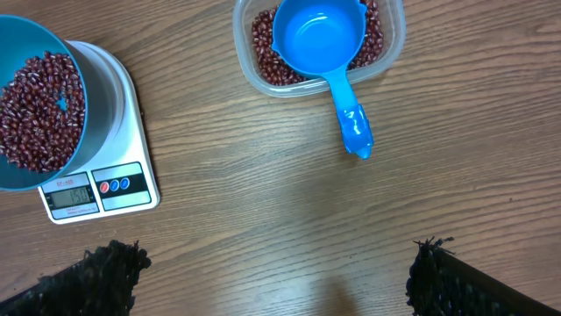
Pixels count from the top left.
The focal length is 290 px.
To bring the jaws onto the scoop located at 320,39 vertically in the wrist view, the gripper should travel 5.9 cm up.
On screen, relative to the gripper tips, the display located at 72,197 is higher.
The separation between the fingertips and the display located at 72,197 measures 37.7 cm.
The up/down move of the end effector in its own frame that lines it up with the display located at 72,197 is 12.8 cm down.
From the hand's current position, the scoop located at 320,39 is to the right.
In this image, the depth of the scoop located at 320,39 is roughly 30.7 cm.
